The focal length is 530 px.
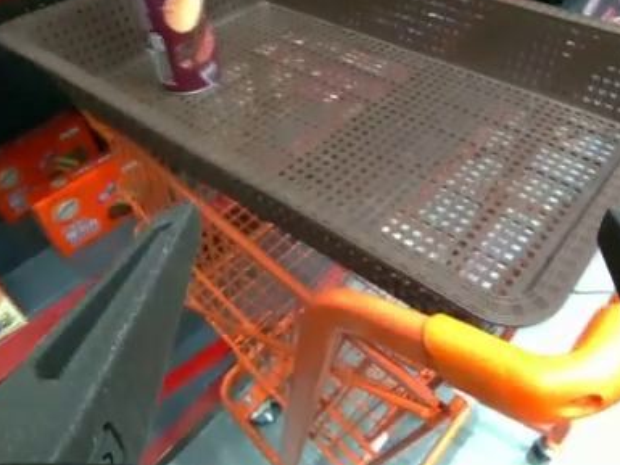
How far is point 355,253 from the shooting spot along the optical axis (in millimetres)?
307

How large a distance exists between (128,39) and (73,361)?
545 mm

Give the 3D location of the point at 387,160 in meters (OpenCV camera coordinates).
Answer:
(0.068, -0.063, 0.453)

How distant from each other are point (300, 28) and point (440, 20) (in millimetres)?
163

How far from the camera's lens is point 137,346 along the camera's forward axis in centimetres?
9.2

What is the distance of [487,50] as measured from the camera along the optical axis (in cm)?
50.8

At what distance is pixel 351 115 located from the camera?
1.629ft

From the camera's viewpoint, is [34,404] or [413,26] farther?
[413,26]

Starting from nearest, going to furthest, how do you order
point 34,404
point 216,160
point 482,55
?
point 34,404
point 216,160
point 482,55

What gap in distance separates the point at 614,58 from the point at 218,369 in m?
0.87

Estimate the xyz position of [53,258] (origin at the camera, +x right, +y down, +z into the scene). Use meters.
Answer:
(-0.344, 0.035, 0.752)

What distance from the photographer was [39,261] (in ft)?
2.46

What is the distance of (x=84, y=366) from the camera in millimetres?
81

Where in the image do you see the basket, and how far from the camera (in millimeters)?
(498,158), 441 millimeters

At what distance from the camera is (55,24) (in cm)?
51.0

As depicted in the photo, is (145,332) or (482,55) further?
(482,55)

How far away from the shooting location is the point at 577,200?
15.58 inches
